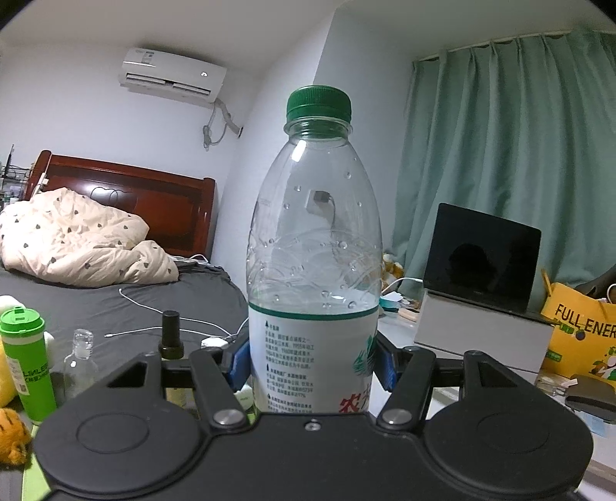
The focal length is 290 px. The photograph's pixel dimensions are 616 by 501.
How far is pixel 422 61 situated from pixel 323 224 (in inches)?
72.62

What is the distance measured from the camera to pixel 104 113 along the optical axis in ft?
4.958

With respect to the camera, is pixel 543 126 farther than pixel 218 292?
No

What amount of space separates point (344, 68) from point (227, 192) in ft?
4.167

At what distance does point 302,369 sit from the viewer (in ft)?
0.352

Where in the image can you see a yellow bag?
(578, 332)

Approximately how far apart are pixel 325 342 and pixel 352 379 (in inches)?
0.84

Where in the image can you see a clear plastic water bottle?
(314, 247)

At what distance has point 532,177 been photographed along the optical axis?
84.5 centimetres

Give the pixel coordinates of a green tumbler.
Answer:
[27,362]

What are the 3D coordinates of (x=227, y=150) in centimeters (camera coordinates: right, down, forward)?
(-71.0, -92.1, 211.6)

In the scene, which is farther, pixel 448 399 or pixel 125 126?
pixel 125 126

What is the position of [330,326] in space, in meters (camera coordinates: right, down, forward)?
(0.006, 0.023, 0.105)

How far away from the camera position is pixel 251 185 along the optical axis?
157.7 cm

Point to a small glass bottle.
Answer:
(79, 362)

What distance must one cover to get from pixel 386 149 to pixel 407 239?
1.551ft

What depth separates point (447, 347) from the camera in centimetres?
49.1

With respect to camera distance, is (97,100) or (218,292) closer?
(218,292)

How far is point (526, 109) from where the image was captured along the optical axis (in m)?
0.828

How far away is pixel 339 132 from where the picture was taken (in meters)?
0.116

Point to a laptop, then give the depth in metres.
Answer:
(481, 258), 0.654 metres

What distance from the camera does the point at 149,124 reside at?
1.741 metres

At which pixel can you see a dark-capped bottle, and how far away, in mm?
(170, 335), 399 mm
